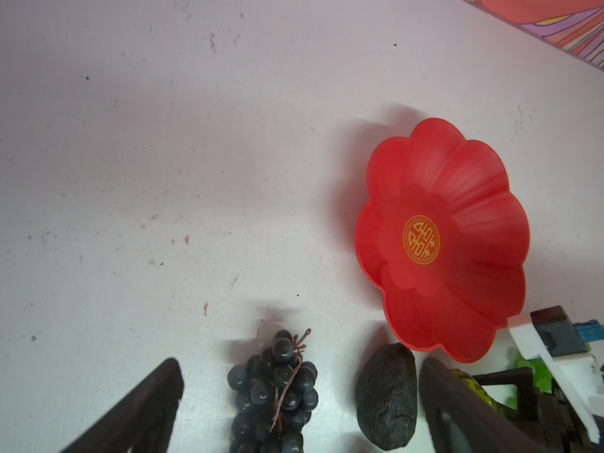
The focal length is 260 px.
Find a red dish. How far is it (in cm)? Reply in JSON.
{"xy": [443, 227], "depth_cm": 35.1}
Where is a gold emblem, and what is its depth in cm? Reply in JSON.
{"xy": [419, 232], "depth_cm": 33.7}
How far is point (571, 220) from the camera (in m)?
0.45
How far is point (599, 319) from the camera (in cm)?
44.3
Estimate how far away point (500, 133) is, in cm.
41.8
